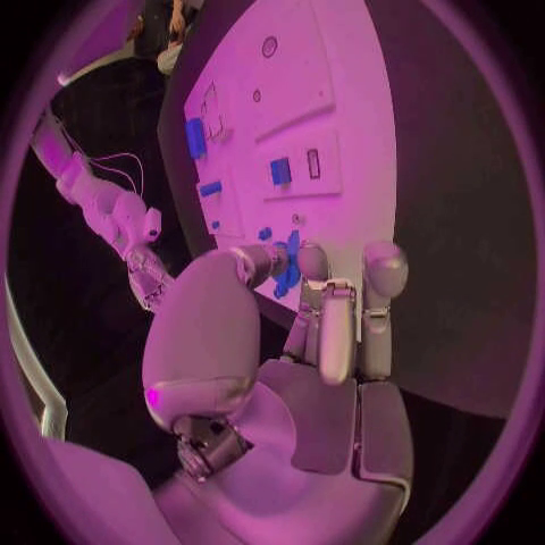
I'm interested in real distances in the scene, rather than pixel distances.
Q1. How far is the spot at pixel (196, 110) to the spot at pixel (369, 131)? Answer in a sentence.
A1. Measured in 3D, the distance from the spot at pixel (196, 110) to the spot at pixel (369, 131) is 30.9 cm.

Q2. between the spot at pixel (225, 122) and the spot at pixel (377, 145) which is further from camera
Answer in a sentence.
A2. For the spot at pixel (225, 122) versus the spot at pixel (377, 145), the deeper object is the spot at pixel (225, 122).

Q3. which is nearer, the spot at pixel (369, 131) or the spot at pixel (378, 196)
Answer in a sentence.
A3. In the comparison between the spot at pixel (369, 131) and the spot at pixel (378, 196), the closer to the camera is the spot at pixel (369, 131).

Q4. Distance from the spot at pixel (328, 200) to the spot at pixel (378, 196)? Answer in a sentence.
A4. The straight-line distance between the spot at pixel (378, 196) and the spot at pixel (328, 200) is 5.1 cm.

